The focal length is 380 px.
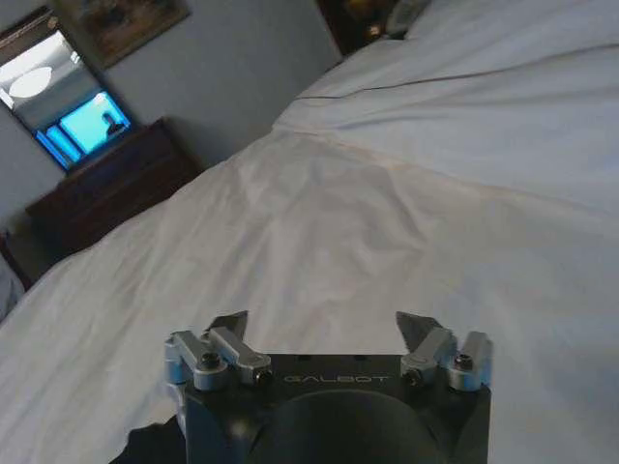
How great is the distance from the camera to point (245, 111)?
10.383ft

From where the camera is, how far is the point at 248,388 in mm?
121

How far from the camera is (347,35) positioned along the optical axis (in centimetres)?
299.1

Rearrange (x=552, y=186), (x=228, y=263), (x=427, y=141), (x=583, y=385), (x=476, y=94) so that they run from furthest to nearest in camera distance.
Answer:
(x=228, y=263)
(x=427, y=141)
(x=476, y=94)
(x=552, y=186)
(x=583, y=385)

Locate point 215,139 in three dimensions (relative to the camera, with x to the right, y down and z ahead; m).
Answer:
(-0.753, -0.794, 3.173)

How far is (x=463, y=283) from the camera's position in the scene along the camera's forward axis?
31.6cm

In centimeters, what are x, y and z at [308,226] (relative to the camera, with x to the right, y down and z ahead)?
(0.4, -1.2, 56.5)

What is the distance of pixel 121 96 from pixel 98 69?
23.0 cm

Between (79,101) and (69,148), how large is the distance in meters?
0.367

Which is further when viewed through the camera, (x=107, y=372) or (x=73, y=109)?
(x=73, y=109)

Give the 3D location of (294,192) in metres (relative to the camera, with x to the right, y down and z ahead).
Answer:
(-0.019, -0.076, 0.694)

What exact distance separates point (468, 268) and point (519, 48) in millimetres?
297

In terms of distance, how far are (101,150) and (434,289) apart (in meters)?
3.205

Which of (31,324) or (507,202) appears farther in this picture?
(31,324)

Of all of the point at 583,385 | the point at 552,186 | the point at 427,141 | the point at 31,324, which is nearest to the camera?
the point at 583,385

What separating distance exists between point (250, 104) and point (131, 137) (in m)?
1.019

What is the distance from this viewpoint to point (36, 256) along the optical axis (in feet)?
8.547

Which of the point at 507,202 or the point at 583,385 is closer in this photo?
the point at 583,385

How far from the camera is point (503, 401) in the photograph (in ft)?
0.772

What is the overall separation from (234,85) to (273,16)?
24.11 inches

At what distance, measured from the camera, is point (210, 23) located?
2.891 metres

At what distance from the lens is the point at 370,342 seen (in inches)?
12.72

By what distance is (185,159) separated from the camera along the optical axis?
2.719 meters
